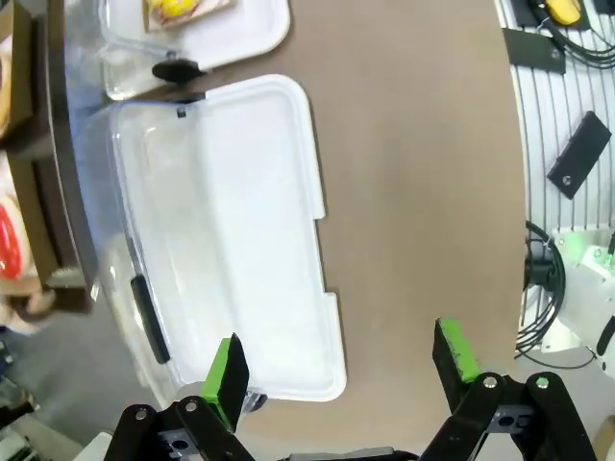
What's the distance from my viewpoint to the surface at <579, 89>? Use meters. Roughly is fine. 0.42
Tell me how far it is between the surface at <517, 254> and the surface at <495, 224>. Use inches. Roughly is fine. 2
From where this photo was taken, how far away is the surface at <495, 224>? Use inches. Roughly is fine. 15
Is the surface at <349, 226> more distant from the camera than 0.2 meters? Yes.
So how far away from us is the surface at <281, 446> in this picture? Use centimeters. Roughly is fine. 57
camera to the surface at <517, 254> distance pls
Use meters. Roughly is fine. 0.39
